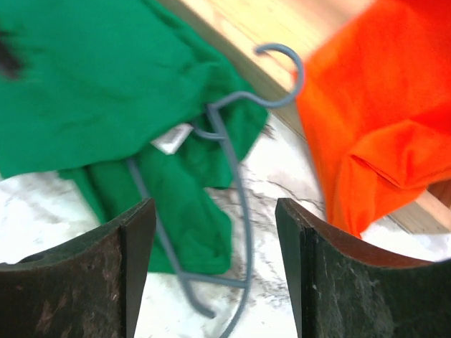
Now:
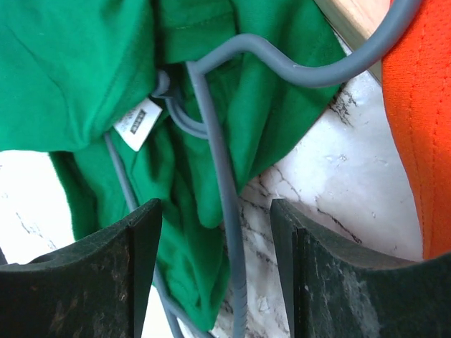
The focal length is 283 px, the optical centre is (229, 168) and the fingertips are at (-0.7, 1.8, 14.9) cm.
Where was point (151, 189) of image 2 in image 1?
[180, 177]
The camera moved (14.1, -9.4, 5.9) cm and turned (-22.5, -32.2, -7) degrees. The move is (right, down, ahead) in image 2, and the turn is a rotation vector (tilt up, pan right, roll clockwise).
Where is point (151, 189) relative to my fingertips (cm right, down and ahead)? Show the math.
Same point in image 1: (180, 177)
Lens distortion: small
With the camera's turn undone = (180, 177) rotated by (22.5, 32.2, 7) degrees = (357, 59)
Disparity in x = 357 − 151 = 206 px
Pixels from centre = 357 − 229 = 128 px
Depth = (focal length × move right − pixels from centre × move ahead) ÷ disparity = (283 × 14.1 − 128 × 5.9) ÷ 206 = (3990.3 − 755.2) ÷ 206 = 3235.1 ÷ 206 = 15.7 cm
Right of the camera = (x − centre x) × depth ÷ focal length = (151 − 229) × 15.7 ÷ 283 = -4.3 cm
Down from the camera = (y − centre y) × depth ÷ focal length = (189 − 168) × 15.7 ÷ 283 = 1.2 cm
From the fingertips = (right, down, depth) − fingertips = (-4.3, 1.2, 15.7) − (-0.7, 1.8, 14.9) = (-3.6, -0.6, 0.8) cm
Is that point where the fingertips would close? maybe
